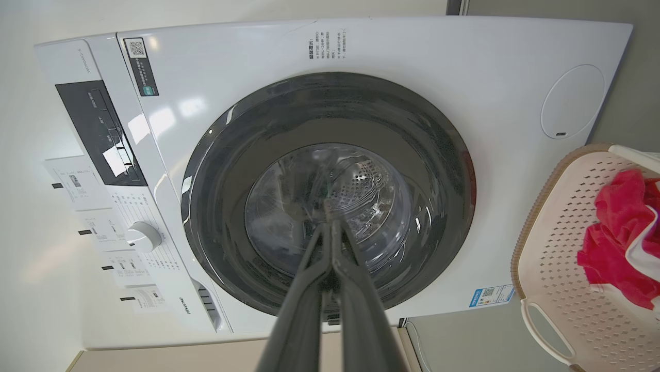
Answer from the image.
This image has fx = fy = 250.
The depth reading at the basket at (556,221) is 42.2 cm.
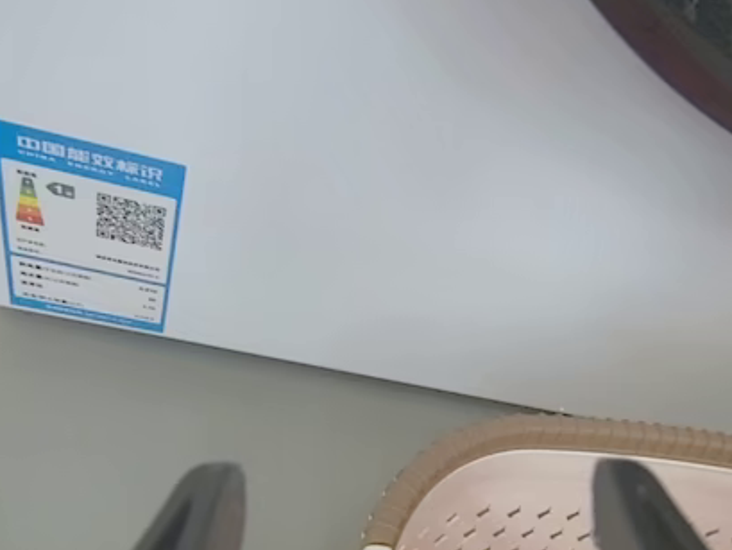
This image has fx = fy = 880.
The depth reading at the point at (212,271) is 41.3 cm.
